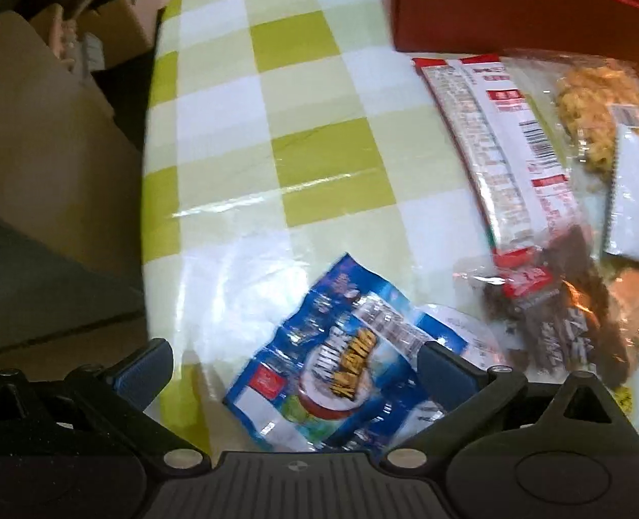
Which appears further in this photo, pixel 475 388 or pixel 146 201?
pixel 146 201

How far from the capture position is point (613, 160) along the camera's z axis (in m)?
0.15

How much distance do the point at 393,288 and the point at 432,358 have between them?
0.04 m

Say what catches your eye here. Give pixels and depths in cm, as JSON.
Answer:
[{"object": "blue packet", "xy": [339, 373], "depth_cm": 15.2}, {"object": "green-and-white checked table", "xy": [278, 84], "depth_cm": 20.6}]

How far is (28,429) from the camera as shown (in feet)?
0.17

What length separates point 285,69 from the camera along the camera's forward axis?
0.687ft

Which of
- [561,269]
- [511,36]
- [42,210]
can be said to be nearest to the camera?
[42,210]

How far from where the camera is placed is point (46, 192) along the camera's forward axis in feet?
0.42

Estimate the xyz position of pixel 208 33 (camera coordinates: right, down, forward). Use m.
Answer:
(-0.079, -0.165, 0.232)

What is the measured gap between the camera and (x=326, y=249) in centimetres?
17.1

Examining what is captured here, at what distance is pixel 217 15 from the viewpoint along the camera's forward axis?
0.785 feet

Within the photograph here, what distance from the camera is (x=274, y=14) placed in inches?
9.07

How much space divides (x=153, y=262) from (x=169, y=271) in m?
0.01

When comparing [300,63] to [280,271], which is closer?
[280,271]

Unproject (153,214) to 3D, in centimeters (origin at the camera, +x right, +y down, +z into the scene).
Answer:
(-8.8, -2.4, 18.6)

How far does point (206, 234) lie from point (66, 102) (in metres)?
0.11

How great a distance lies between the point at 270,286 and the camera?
168mm

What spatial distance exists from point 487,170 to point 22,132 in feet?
0.70
